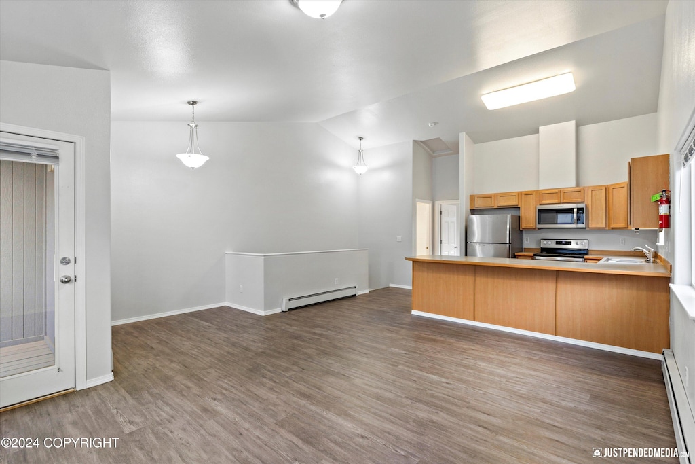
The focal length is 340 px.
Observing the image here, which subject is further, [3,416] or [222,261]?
[222,261]

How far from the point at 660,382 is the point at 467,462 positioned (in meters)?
2.08

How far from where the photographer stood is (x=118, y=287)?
4680 millimetres

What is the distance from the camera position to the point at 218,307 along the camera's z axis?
562 centimetres

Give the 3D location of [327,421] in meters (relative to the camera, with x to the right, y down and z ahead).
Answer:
(-0.13, 1.22, 2.22)

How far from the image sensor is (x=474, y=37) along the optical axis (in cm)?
326

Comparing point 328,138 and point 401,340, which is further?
point 328,138

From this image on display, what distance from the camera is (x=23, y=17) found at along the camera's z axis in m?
2.06

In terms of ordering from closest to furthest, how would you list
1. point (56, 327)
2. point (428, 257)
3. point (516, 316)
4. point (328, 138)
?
1. point (56, 327)
2. point (516, 316)
3. point (428, 257)
4. point (328, 138)

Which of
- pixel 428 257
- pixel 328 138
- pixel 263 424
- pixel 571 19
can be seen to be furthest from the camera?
pixel 328 138

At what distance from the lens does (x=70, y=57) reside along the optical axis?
2564 millimetres

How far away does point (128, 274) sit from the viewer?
4762mm

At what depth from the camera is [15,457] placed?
1.91 metres

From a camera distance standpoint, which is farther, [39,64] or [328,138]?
[328,138]

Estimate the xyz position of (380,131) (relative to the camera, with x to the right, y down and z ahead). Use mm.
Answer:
(671, -2047, 7027)

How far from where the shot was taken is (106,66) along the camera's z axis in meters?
2.81

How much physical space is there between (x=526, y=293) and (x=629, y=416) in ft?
6.09

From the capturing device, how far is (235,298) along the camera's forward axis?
5.64 metres

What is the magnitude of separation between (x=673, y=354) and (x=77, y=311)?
189 inches

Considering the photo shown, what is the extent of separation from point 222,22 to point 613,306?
4.31 metres

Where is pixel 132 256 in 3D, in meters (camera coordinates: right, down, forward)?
(-2.99, 0.34, 4.80)

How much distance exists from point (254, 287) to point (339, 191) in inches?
128

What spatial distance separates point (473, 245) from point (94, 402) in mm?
5697
